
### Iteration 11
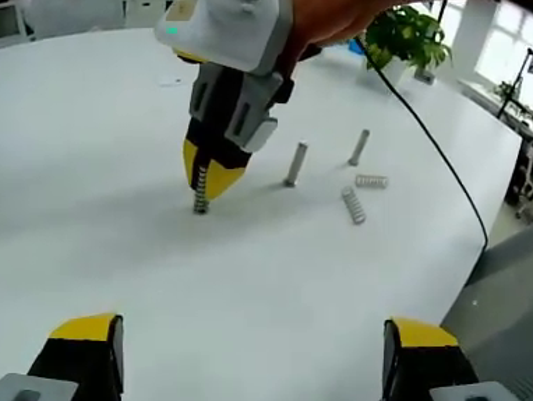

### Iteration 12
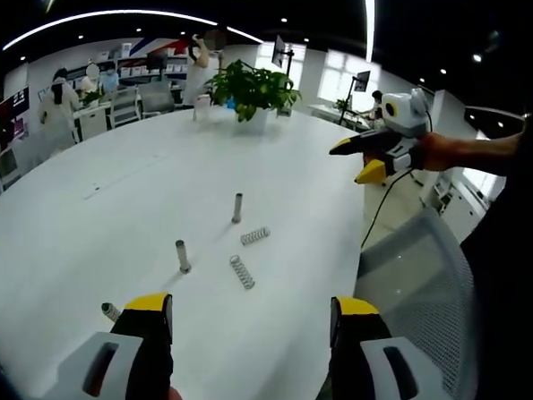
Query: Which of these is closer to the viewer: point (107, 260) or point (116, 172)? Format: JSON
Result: {"answer": "point (107, 260)"}
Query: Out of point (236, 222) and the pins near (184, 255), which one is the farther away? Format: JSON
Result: {"answer": "point (236, 222)"}
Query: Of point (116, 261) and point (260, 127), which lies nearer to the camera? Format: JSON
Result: {"answer": "point (116, 261)"}
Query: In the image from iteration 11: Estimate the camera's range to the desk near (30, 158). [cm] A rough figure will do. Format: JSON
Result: {"answer_cm": 28}
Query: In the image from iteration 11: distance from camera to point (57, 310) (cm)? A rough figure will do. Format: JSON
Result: {"answer_cm": 17}
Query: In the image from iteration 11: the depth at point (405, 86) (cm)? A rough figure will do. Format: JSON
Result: {"answer_cm": 104}
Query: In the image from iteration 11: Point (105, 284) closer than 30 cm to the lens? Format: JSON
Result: {"answer": true}
